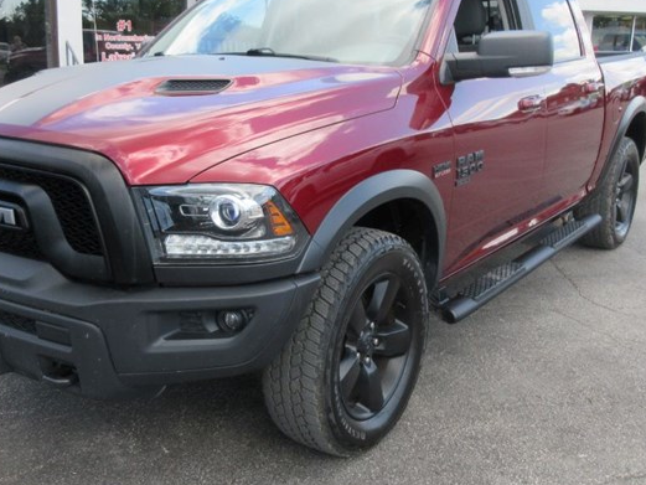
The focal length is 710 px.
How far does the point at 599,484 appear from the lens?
2.68 metres

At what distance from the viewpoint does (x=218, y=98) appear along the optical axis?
93.4 inches

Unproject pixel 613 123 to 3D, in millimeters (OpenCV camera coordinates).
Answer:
(1935, -802, 4943)

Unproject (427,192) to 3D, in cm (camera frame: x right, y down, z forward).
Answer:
(40, -20, 283)

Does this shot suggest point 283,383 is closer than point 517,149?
Yes

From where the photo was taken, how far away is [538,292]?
4.72 metres

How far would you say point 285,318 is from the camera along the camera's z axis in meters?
2.21

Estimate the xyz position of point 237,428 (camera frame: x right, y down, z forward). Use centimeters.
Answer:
(-35, 76, 291)

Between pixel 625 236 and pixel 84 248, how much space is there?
489cm

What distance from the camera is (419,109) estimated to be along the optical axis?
9.31 ft

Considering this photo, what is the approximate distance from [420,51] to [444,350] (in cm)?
158

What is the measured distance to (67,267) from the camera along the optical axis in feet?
6.95

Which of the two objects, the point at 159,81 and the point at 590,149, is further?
the point at 590,149

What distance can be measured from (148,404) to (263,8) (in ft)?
6.58

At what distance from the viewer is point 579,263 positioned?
5.34m

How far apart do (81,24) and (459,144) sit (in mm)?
11737

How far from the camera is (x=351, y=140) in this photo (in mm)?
2465

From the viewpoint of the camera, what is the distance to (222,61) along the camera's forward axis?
3.03 meters

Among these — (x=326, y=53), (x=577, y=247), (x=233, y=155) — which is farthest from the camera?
(x=577, y=247)

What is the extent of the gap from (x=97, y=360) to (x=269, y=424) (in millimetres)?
1069

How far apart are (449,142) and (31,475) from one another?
6.78ft

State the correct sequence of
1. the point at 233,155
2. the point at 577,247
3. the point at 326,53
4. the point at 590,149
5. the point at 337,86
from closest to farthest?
the point at 233,155 → the point at 337,86 → the point at 326,53 → the point at 590,149 → the point at 577,247
